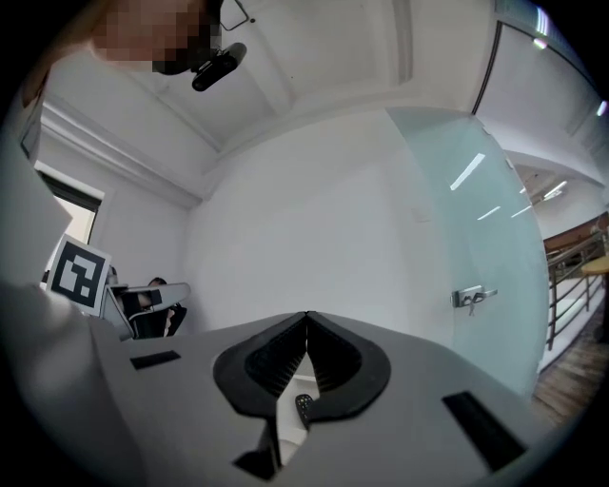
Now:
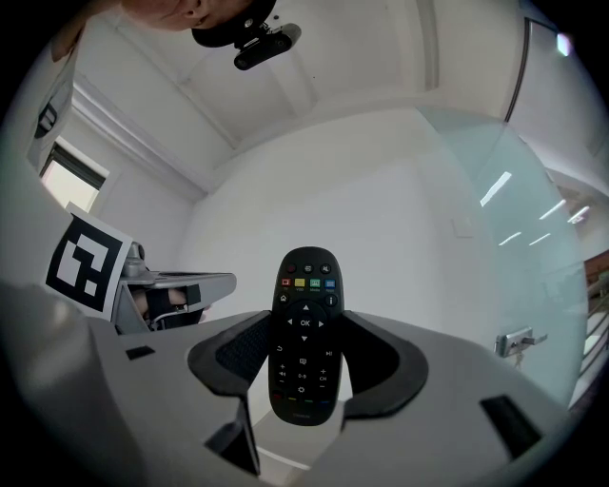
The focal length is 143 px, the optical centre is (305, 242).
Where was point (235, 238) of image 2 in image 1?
[240, 239]
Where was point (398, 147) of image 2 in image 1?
[369, 151]
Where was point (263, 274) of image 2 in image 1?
[270, 265]
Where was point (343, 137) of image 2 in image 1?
[323, 142]
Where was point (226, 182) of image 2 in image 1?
[220, 187]
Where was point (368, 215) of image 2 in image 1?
[347, 212]
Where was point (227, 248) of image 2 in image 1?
[234, 248]
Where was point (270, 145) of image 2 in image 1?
[257, 149]
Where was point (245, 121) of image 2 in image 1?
[227, 123]
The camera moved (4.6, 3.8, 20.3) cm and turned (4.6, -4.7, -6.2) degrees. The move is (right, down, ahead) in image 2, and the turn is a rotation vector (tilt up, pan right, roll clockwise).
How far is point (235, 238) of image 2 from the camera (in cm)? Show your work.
Match in image 1: (240, 239)
Lens distortion: small
With the camera's turn undone = (240, 239) rotated by (-4.6, 4.7, 6.2) degrees = (254, 244)
Disparity in x = 254 - 235 = 19 px
Pixels from centre = 254 - 305 = -51 px
Depth = (focal length * move right - pixels from centre * move ahead) / disparity = (143 * 4.6 - (-51) * 20.3) / 19 = (657.8 - (-1035.3)) / 19 = 1693.1 / 19 = 89.1 cm
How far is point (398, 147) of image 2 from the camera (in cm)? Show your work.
Match in image 1: (369, 151)
Lens distortion: too large to triangulate
Depth by eye: about 65.0 cm
